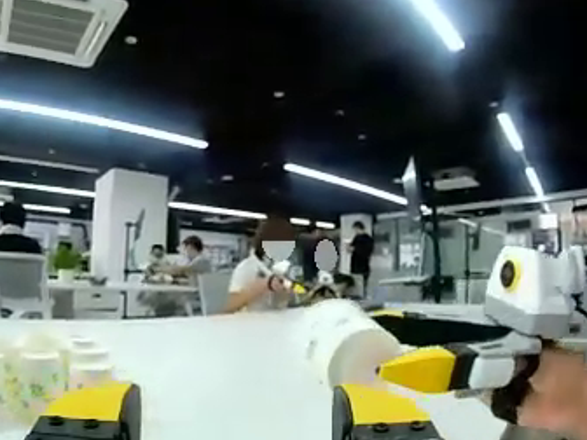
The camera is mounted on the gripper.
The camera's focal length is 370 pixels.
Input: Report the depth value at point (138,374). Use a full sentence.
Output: Point (138,374) sits 1.9 ft from the camera.
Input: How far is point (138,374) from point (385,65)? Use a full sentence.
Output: Measured point to point, point (138,374) and point (385,65) are 10.8 ft apart.
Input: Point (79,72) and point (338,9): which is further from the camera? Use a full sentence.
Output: Looking at point (79,72) and point (338,9), the one further back is point (79,72).
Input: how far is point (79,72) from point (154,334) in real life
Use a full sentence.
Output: A straight line from point (154,334) to point (79,72) would be 10.1 ft long.
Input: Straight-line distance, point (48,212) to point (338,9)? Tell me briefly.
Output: Straight-line distance, point (48,212) to point (338,9): 16.7 ft.
